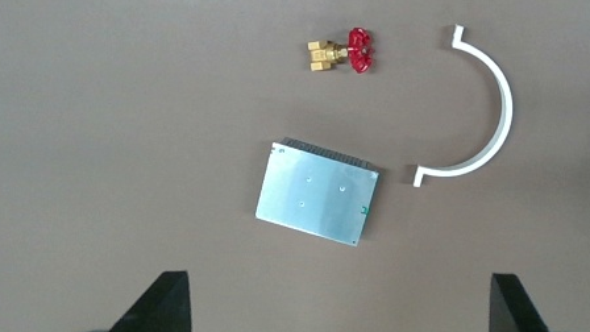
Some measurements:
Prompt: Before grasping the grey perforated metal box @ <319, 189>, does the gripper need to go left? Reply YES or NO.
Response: YES.

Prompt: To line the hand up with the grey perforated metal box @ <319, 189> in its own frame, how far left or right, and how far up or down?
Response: It's 0.053 m to the left and 0.073 m down in the gripper's frame.

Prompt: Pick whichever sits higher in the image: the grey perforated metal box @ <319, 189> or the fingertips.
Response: In the image, the grey perforated metal box @ <319, 189> appears higher than the fingertips.

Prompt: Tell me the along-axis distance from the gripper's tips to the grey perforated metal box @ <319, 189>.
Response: That'd be 0.439 m.

